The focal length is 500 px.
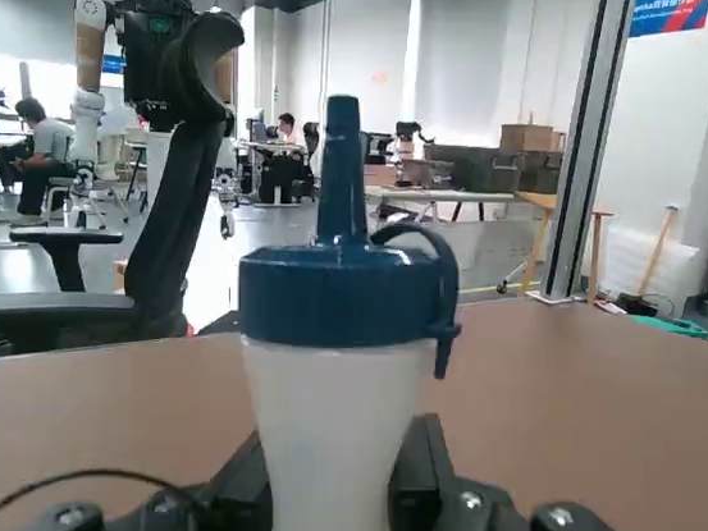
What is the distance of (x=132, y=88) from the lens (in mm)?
1740

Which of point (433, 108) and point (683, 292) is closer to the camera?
point (683, 292)

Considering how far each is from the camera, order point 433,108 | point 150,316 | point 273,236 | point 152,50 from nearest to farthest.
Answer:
1. point 150,316
2. point 152,50
3. point 273,236
4. point 433,108

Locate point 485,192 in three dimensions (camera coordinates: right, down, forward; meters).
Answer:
(0.679, -0.375, 2.532)

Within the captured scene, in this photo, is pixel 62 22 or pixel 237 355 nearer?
pixel 237 355

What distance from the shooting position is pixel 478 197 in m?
2.406

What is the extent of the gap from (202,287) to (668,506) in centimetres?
241.9

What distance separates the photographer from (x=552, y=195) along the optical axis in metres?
2.679

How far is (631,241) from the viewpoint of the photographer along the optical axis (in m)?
3.186

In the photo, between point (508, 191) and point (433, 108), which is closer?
point (508, 191)

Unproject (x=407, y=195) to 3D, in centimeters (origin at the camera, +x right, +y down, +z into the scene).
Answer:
(23.9, -31.0, 219.6)

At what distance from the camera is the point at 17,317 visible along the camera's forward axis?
0.726 metres

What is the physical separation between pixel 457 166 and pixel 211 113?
1.835 meters

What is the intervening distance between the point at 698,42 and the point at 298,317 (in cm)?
369.7

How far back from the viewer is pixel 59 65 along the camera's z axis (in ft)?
19.865

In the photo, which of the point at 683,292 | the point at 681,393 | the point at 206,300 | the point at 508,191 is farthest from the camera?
the point at 683,292

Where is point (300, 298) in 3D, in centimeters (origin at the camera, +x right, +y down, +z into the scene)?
(-1.1, 0.7, 10.0)

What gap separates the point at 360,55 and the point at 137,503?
20.176 ft

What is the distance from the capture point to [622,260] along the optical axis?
10.622 ft

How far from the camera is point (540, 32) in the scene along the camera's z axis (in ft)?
13.989

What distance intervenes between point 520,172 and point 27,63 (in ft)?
19.363

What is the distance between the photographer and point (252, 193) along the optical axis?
582.8 centimetres

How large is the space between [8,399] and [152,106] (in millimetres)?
1610
